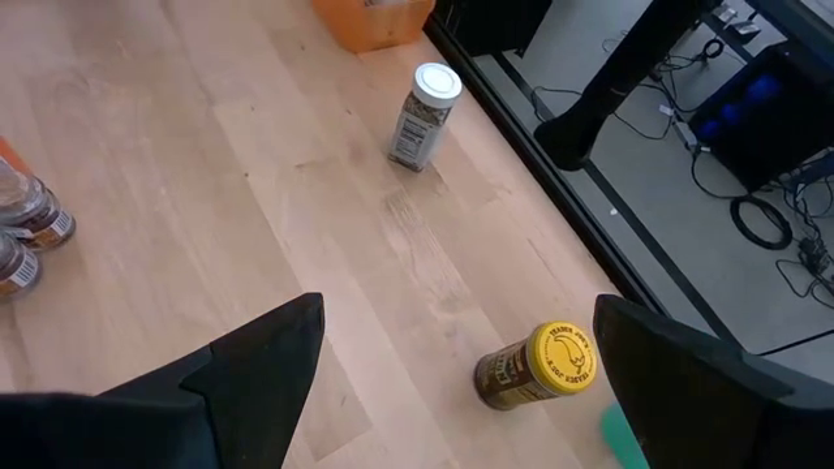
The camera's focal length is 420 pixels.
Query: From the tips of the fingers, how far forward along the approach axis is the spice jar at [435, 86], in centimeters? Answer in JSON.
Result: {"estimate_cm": 30.1}
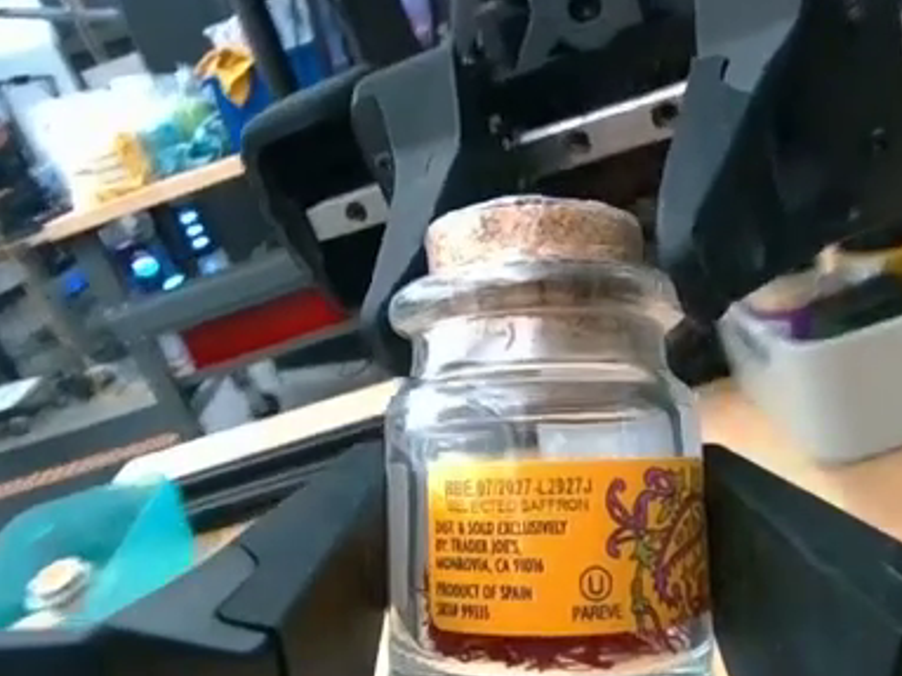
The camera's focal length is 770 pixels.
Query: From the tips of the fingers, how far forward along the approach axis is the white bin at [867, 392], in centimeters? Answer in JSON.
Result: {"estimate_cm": 27.0}
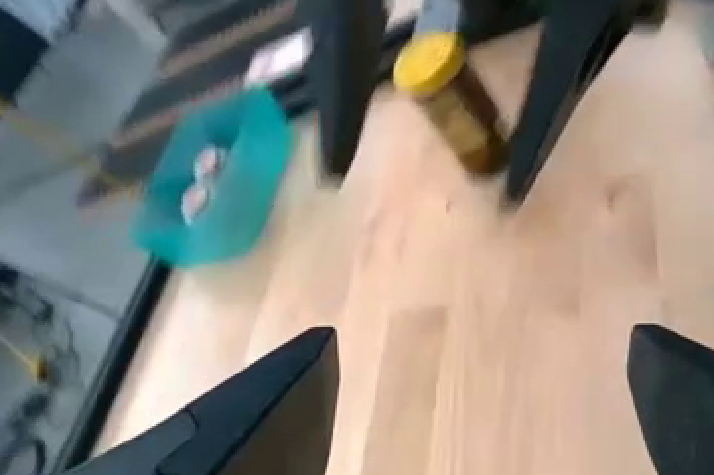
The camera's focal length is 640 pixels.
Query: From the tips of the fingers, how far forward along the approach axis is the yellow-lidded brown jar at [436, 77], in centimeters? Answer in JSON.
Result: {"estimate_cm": 33.5}
